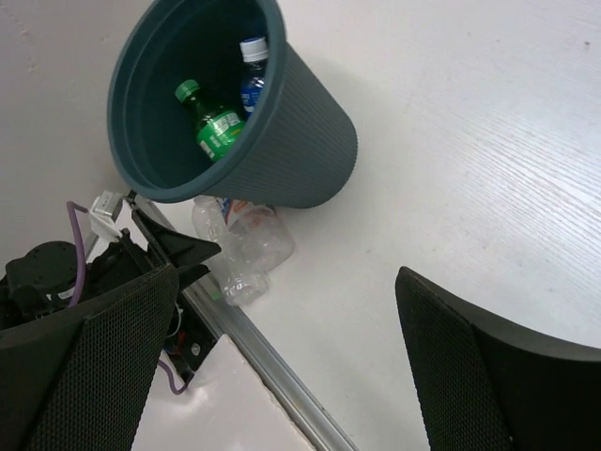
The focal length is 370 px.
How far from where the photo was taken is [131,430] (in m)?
0.112

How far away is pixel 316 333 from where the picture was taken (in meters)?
0.513

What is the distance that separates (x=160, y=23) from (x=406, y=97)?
0.309 metres

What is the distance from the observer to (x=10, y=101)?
569mm

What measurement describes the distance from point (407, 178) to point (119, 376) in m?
0.428

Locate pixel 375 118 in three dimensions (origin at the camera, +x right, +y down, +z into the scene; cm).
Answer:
(10.2, -15.4, 50.4)

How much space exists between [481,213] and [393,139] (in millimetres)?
147

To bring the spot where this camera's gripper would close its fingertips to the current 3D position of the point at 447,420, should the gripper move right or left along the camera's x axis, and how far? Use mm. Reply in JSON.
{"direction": "right", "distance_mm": 45}

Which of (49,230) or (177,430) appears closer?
(177,430)

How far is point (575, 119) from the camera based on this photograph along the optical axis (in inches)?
15.16

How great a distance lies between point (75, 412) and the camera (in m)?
0.083

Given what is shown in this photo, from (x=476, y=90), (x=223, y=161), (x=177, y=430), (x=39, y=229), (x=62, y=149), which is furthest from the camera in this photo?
(x=39, y=229)

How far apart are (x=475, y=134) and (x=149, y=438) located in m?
0.715

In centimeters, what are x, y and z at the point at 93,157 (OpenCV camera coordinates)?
(-40.8, -14.5, 71.7)

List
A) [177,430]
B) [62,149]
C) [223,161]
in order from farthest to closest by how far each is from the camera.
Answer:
[62,149]
[177,430]
[223,161]

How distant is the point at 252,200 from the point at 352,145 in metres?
0.161

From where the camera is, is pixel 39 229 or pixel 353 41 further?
pixel 39 229

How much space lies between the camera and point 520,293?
39.3cm

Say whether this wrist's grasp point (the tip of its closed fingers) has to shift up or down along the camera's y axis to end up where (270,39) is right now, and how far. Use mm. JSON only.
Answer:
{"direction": "up", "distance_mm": 169}

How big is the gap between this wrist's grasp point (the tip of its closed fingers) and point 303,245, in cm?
39.1

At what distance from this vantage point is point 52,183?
2.277ft

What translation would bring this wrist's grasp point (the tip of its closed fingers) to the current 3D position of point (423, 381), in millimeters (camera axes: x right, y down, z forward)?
(45, 31, -33)

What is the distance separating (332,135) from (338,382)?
319 millimetres

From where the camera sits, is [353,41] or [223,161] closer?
[223,161]

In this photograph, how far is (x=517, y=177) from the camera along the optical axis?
407mm

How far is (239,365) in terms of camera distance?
1.857 feet

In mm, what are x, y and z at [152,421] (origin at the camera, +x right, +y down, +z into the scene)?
(-265, 340, 651)
